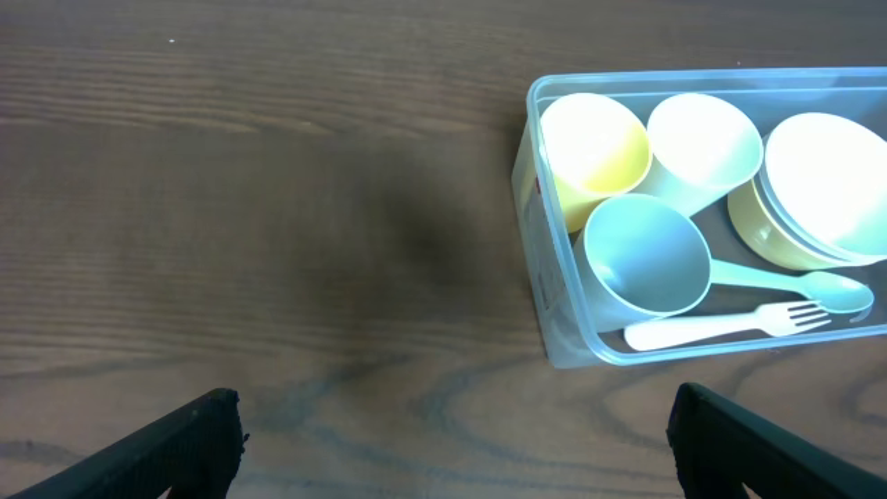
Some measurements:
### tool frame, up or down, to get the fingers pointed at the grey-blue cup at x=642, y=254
Down.

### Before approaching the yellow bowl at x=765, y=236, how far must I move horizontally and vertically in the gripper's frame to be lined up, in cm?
Right: 23.3 cm, then down: 6.2 cm.

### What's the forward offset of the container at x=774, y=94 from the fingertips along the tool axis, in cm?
Approx. 26.9 cm.

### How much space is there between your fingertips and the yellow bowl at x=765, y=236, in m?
Approx. 0.332 m.

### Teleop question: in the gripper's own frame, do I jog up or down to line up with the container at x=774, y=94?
Up.

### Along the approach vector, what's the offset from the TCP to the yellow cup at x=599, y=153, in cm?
Approx. 25.2 cm.

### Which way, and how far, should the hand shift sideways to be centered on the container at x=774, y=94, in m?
Right: 0.236 m.

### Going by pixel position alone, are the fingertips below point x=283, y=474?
No.

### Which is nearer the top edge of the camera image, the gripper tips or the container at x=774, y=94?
The container at x=774, y=94.

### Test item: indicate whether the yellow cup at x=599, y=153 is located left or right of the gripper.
Right.

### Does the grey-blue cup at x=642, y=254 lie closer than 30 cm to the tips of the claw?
Yes.

